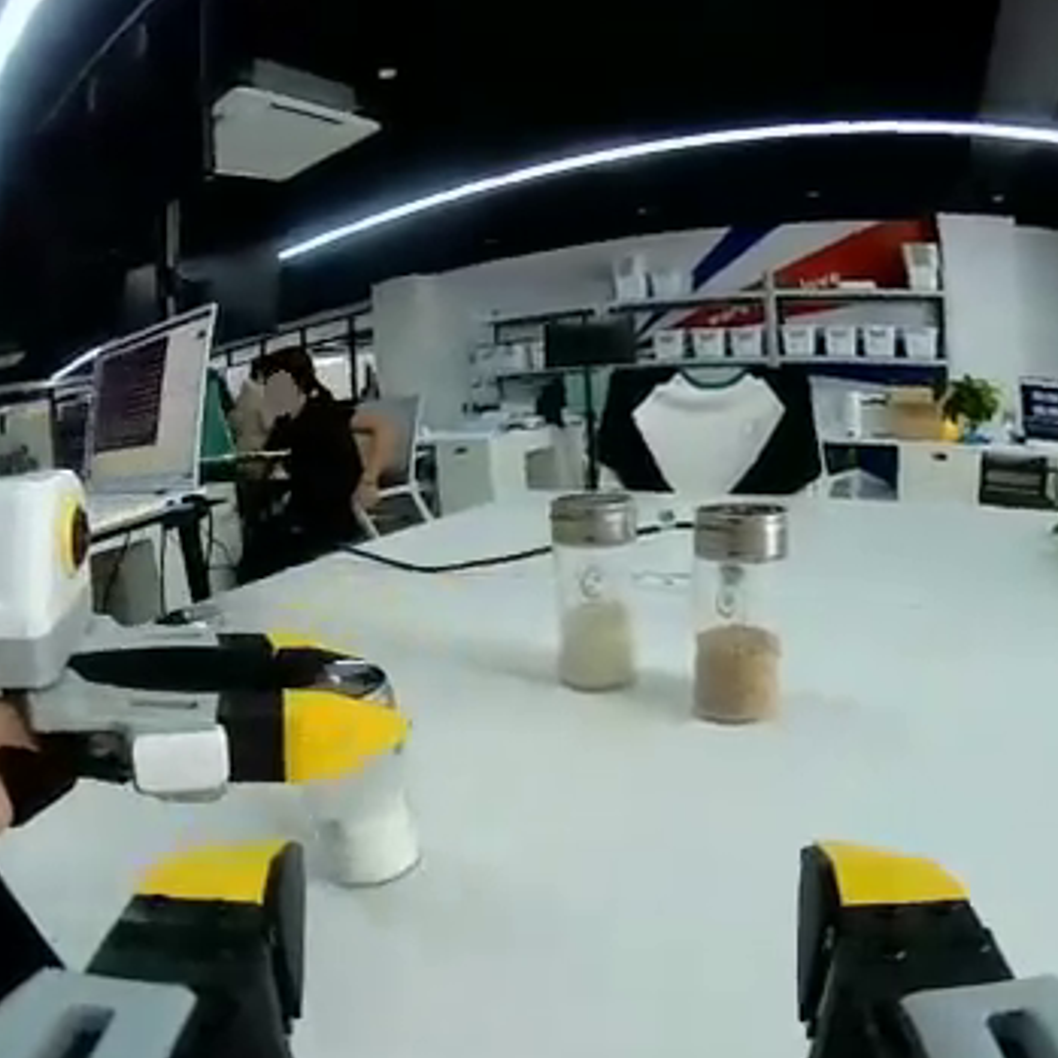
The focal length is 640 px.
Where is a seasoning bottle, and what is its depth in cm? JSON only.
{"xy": [735, 535], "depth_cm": 33.0}
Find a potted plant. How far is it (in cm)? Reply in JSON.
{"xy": [971, 401], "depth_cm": 247.2}
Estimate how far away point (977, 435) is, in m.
2.390
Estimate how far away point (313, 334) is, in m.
5.436
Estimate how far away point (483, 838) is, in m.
0.270
